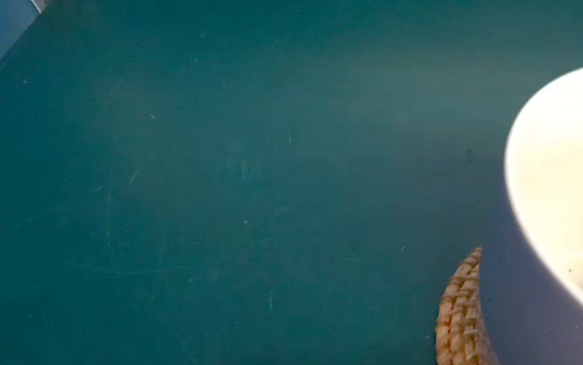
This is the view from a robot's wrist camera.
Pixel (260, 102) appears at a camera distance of 26.9 cm.
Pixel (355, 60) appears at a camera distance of 28.1 cm.
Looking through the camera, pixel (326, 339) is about 17.2 cm away.
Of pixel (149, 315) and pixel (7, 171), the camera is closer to pixel (149, 315).
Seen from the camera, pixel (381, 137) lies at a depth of 23.5 cm.
